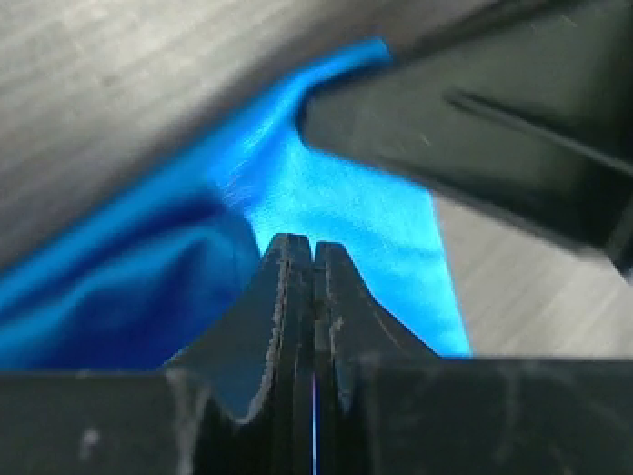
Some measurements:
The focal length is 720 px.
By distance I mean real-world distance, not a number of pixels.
How far is pixel (84, 146) from pixel (142, 301)?

3.7 cm

How far does pixel (157, 246) lie from the point of view of this shot?

16.1 cm

What's the distance from my viewpoint to pixel (546, 190)?

17.6 cm

Which one is farther, camera-wise: pixel (142, 301) or pixel (202, 408)?

pixel (142, 301)

what depth is pixel (13, 246) at

15.0 cm

how far away is pixel (157, 246) from pixel (202, 408)

12.6 cm

Tell me the distance from the viewpoint to pixel (550, 62).

15.9 cm

